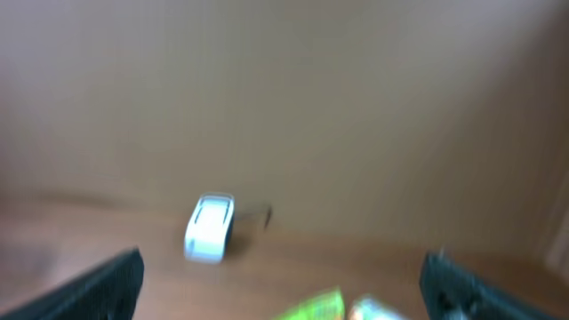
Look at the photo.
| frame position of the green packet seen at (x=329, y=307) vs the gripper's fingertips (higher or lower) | Lower |
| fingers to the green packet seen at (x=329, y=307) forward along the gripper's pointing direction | 24.5cm |
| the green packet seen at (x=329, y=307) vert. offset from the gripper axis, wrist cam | 33.1cm down |
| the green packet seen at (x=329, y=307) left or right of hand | Right |
